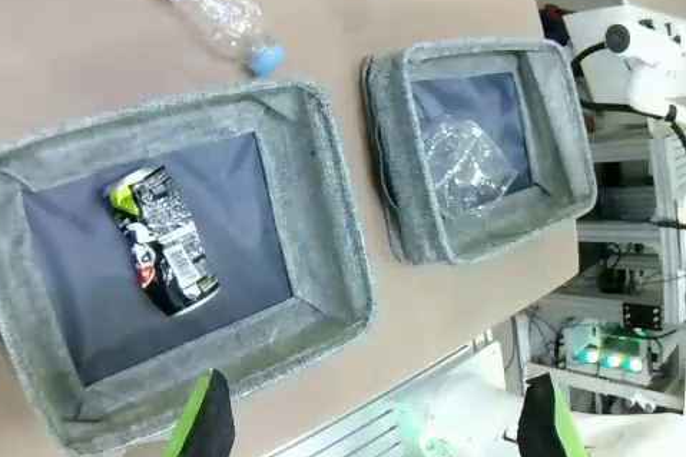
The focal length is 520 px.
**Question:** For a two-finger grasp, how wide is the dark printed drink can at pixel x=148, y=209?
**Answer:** Something like 51 mm.

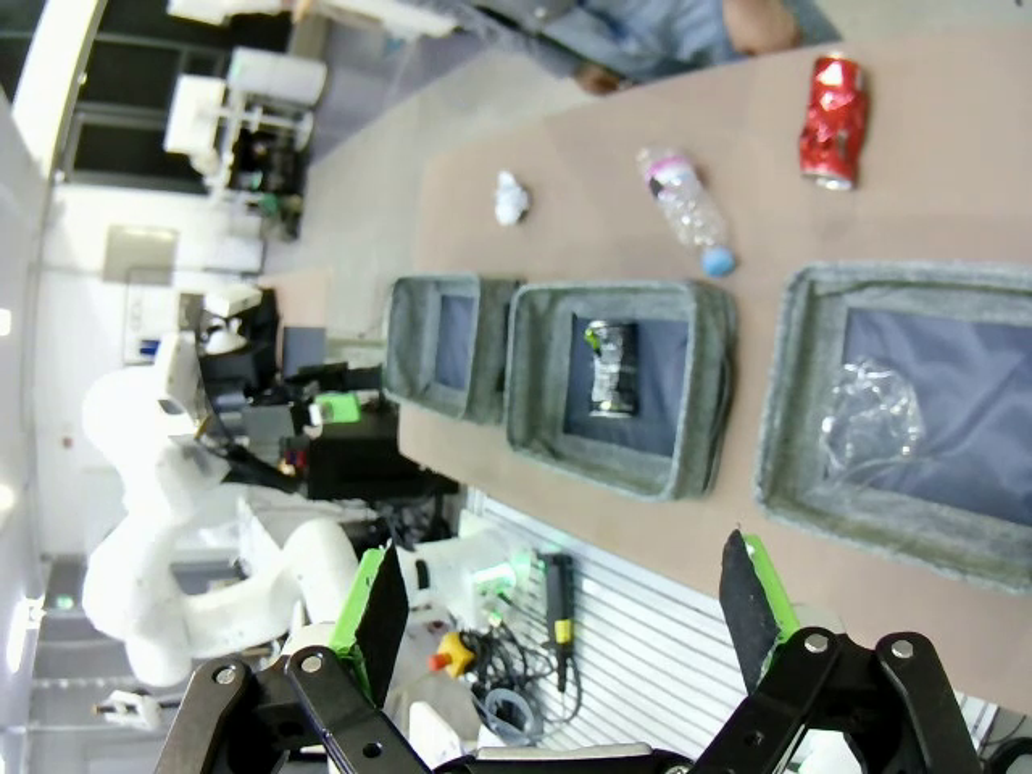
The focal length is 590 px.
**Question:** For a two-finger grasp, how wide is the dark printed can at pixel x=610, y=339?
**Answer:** Something like 51 mm.

